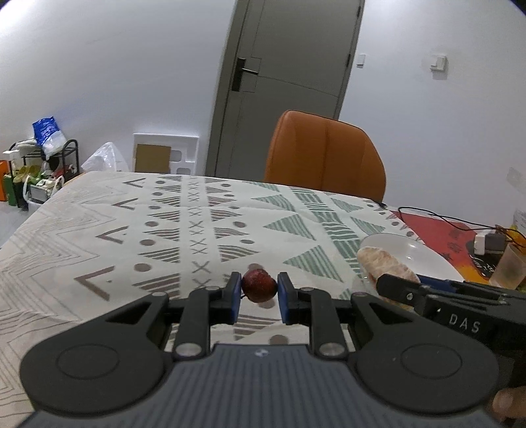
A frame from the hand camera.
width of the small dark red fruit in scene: 20 millimetres
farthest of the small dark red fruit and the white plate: The white plate
